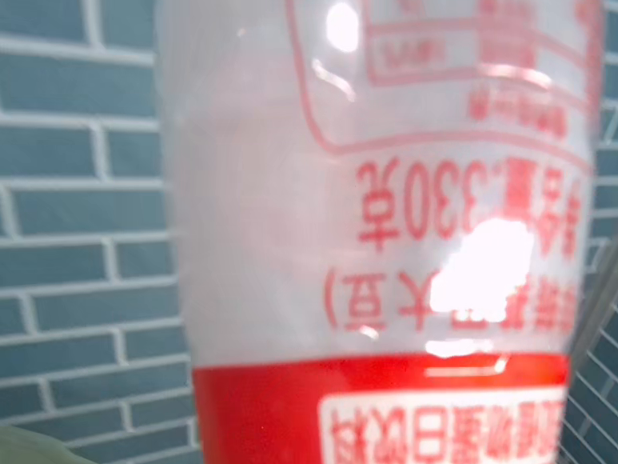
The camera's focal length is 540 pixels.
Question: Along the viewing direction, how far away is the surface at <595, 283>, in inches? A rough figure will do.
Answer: ~29 inches

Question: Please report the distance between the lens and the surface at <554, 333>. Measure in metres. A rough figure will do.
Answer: ~0.06 metres

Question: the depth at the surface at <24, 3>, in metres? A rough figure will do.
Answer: ~0.38 metres

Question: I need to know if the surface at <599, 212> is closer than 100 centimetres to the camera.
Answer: yes

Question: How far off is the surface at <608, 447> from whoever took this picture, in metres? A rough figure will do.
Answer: ~0.74 metres

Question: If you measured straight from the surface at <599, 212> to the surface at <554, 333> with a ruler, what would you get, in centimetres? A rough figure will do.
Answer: ~72 centimetres

